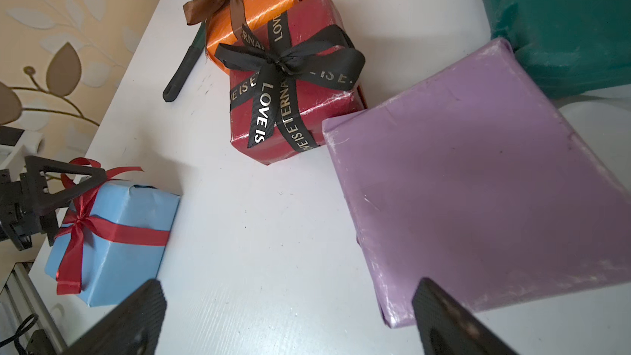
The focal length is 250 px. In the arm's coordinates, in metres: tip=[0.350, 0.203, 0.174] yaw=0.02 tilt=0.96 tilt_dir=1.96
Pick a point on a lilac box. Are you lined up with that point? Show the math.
Lilac box: pixel (485, 183)
Going straight down, the gripper lands at: (370, 279)
Offset right in the picture ≈ 0.087 m
Offset up in the picture ≈ 0.052 m
Picture right, in the arm's axes = (cos(yaw), sin(yaw)) = (cos(0.02), sin(0.02)) = (1.000, 0.020)
Picture up, in the arm's axes = (-sin(yaw), cos(yaw)) = (-0.020, 1.000)
Move = offset right * picture right + offset up * picture up = 0.087 * (1.000, 0.020) + 0.052 * (-0.020, 1.000) = (0.086, 0.054) m
Goal = tip + move = (0.350, 0.203) + (0.086, 0.054) = (0.436, 0.257) m
Length of the move = sqrt(0.086^2 + 0.054^2) = 0.102 m
Lined up (within 0.02 m)? 0.102 >= 0.02, so no
